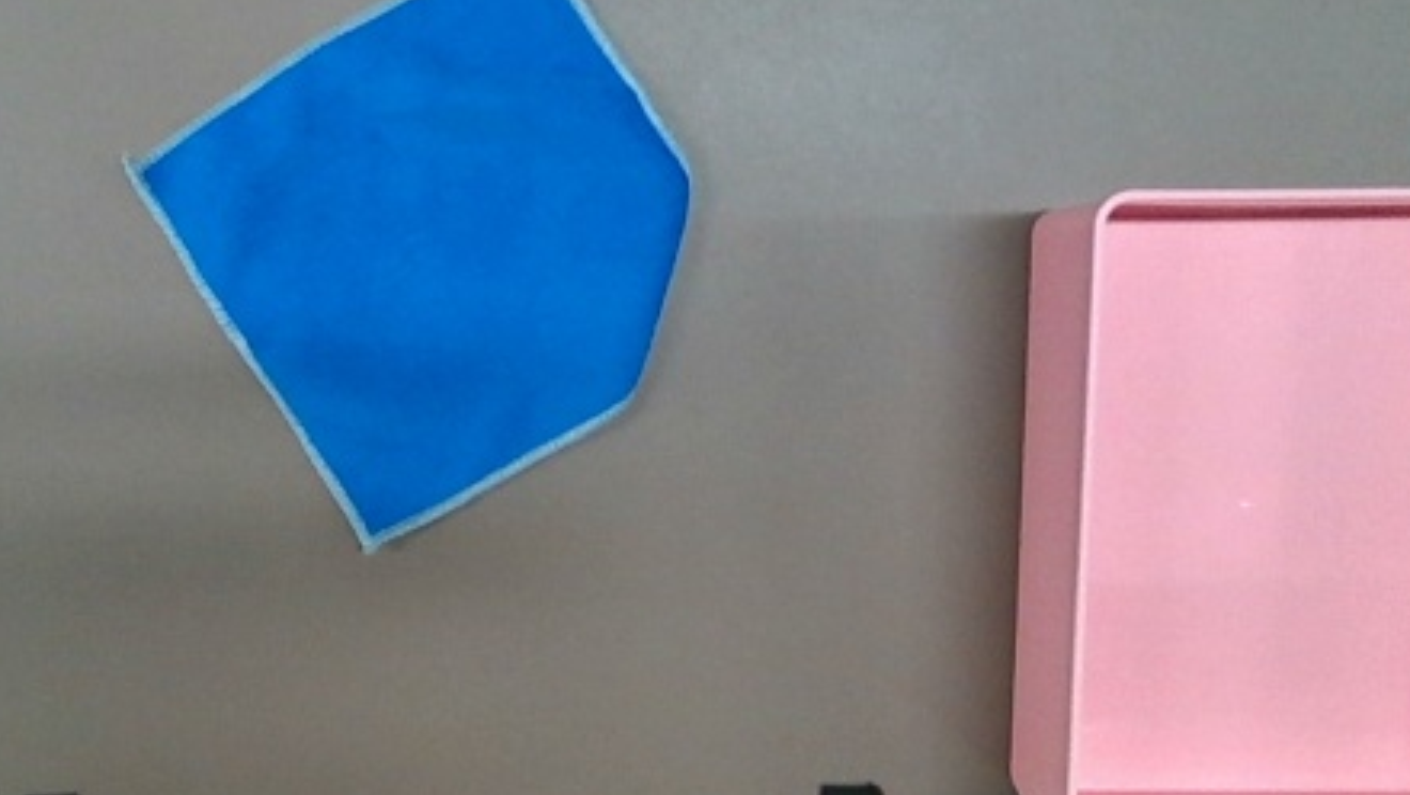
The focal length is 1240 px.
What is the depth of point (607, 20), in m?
0.606
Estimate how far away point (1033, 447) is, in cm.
60.3
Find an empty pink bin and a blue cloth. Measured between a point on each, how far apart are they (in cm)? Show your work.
Empty pink bin: pixel (1046, 543), depth ≈ 58.5 cm
Blue cloth: pixel (424, 274), depth ≈ 62.4 cm
Gap across the image ≈ 32.5 cm
Depth gap = 62.4 - 58.5 = 3.9 cm
Distance = √(gap across the image² + depth gap²) = √(32.5² + 3.9²) = 32.7 cm
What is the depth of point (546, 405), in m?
0.629
